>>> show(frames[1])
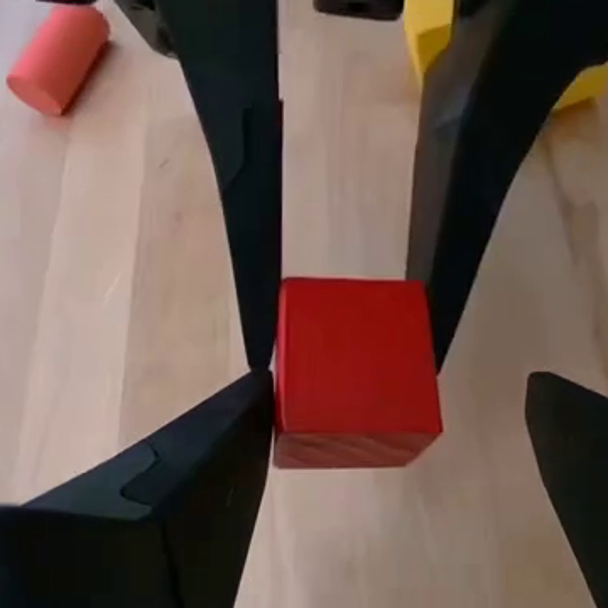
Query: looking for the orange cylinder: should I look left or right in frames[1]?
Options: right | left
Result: left
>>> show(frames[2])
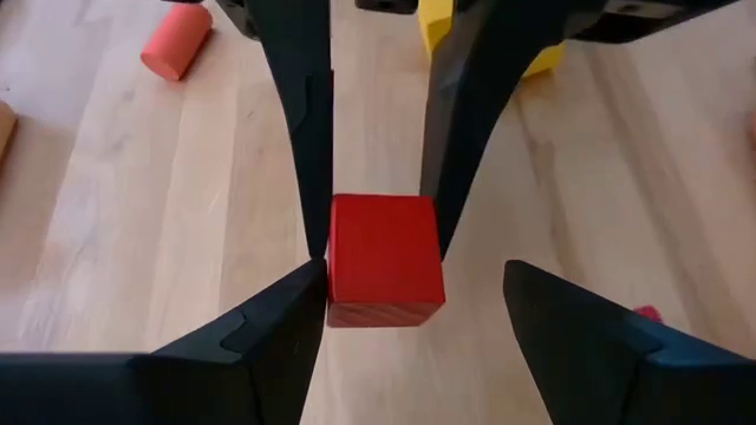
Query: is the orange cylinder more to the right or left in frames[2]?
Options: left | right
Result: left
